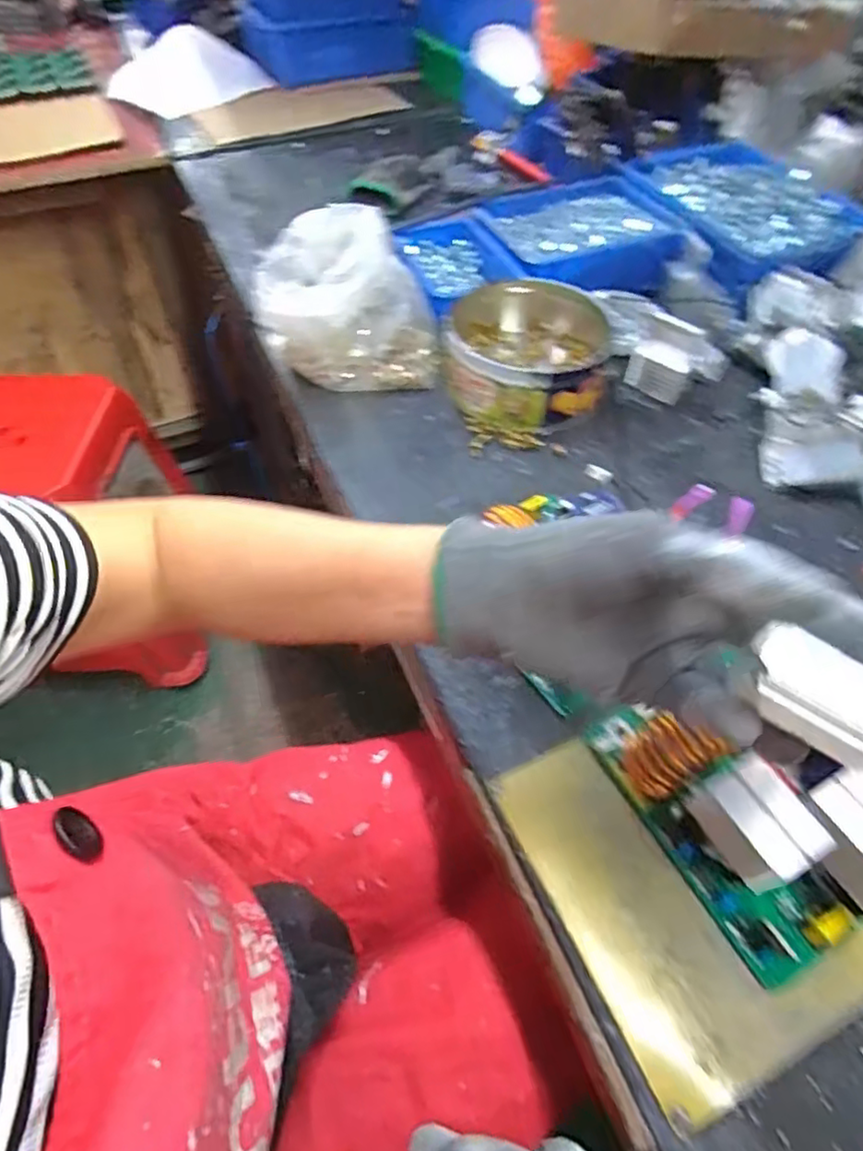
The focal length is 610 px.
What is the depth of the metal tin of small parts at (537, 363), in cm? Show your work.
Opposite edges: (443, 346), (612, 346)
Actual span ≈ 15.6 cm
Span in the image = 612 − 443 = 169 px
Distance from the camera = focal length × actual span / span in the image = 610 × 15.6 / 169 = 56.3 cm
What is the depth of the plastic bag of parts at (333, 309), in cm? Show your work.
Opposite edges: (345, 202), (345, 392)
Actual span ≈ 18.2 cm
Span in the image = 392 − 202 = 190 px
Distance from the camera = focal length × actual span / span in the image = 610 × 18.2 / 190 = 58.4 cm
